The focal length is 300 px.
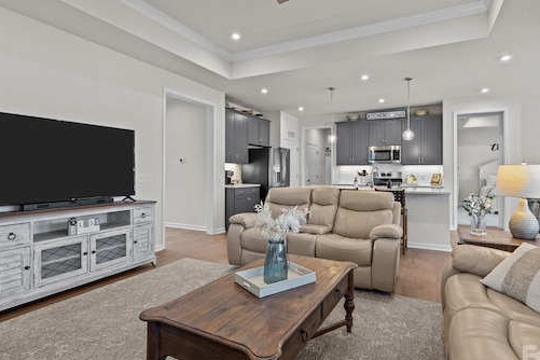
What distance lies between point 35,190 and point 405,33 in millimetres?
4447

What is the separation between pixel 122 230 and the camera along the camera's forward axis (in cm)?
356

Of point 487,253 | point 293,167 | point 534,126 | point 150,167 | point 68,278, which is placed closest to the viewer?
point 487,253

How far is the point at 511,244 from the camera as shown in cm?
224

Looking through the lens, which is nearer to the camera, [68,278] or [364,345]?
[364,345]

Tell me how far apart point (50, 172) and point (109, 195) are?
26.5 inches

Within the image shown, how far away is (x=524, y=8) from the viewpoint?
2.63m

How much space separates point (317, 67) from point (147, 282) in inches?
139

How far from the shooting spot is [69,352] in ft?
6.74

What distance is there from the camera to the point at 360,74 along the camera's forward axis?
4.56 meters

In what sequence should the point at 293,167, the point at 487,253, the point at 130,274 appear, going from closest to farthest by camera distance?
the point at 487,253, the point at 130,274, the point at 293,167

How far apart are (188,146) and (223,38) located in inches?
101

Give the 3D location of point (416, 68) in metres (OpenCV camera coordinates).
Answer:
(2.17, -1.65, 4.21)

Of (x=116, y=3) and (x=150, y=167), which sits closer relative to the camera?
(x=116, y=3)

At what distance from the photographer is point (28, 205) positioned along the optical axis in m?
3.03

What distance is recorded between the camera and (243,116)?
6.41 meters

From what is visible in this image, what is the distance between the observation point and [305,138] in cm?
843

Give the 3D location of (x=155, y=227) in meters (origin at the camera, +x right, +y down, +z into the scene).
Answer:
(-1.69, 0.72, 4.55)

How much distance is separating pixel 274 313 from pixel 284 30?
361 centimetres

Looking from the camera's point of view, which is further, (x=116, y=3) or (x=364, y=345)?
(x=116, y=3)

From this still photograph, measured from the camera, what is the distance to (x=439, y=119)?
248 inches

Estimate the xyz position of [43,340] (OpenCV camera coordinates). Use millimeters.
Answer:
(-1598, 1137, 2216)

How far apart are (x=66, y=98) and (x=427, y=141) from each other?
258 inches
